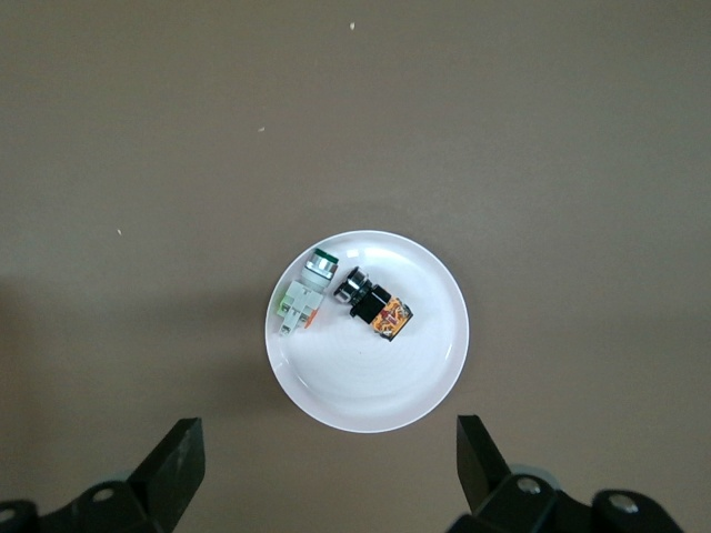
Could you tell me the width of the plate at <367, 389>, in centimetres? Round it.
19 cm

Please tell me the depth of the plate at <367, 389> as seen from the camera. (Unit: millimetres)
406 mm

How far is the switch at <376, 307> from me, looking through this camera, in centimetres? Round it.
37 cm

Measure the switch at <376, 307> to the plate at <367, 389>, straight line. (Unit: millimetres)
87 mm

